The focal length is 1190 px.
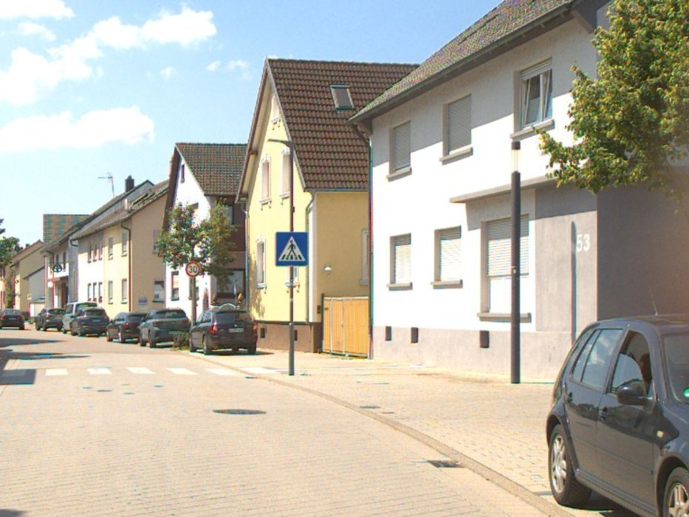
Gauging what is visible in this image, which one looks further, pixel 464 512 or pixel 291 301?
pixel 291 301

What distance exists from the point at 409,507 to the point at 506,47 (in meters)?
18.5

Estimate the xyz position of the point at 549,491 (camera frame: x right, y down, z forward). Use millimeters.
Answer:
(1682, 1831, 9974)

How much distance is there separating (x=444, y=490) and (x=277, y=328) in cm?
3312

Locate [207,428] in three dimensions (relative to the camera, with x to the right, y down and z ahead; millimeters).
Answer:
(-1676, 1984, 14537)

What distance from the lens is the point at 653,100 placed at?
15.9 meters

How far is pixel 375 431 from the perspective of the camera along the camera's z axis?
1470 cm

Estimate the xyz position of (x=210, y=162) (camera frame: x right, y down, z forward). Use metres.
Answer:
(-6.21, -4.27, 55.46)

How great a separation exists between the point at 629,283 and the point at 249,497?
47.5 feet

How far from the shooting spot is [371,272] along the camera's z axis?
35.0 metres

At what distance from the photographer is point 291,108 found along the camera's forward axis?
136 ft

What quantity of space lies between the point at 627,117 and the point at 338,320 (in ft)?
76.0

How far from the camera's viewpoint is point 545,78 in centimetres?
2508

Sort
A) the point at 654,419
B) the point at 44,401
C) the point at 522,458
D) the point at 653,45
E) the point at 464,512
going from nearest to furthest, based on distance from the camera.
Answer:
the point at 654,419 < the point at 464,512 < the point at 522,458 < the point at 653,45 < the point at 44,401

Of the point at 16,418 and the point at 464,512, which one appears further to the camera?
the point at 16,418

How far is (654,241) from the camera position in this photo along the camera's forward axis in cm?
2264

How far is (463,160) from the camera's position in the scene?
93.5 feet

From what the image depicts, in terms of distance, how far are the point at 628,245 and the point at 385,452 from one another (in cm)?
1122

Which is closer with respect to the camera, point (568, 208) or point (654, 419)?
point (654, 419)

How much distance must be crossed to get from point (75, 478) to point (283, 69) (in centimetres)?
3366

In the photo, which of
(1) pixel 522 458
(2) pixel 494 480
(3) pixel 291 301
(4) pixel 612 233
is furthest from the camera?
(3) pixel 291 301

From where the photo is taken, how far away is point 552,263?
947 inches

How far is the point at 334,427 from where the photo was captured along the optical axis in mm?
15205
